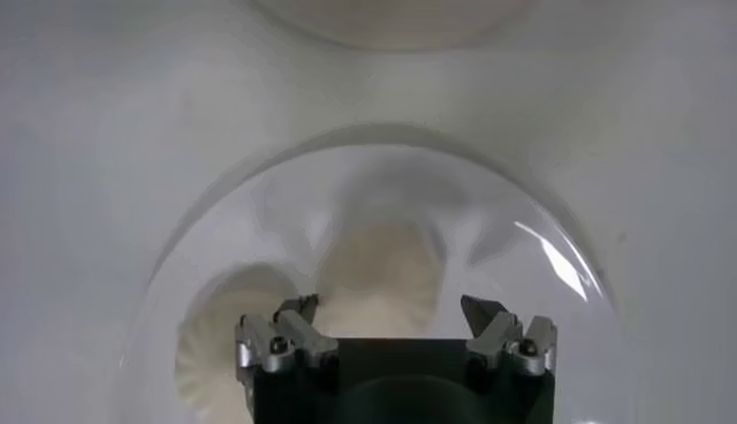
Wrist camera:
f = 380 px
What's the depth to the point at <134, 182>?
26.0cm
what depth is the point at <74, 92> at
26.5cm
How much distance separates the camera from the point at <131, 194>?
25.9cm
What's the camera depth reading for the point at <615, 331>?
26.1cm
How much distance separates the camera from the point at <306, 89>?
27.2cm
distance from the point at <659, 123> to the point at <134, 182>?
38.5cm
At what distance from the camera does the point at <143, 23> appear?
27.2cm
